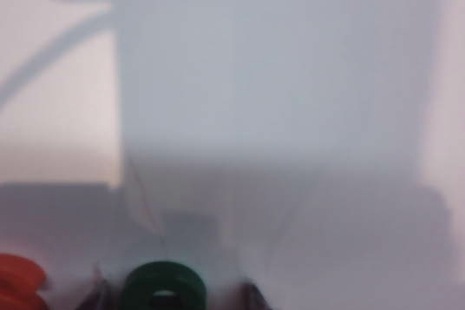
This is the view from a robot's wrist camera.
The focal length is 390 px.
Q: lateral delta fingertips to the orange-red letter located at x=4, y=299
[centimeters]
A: Left by 4.2 cm.
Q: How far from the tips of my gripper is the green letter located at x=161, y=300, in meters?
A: Roughly 0.006 m.
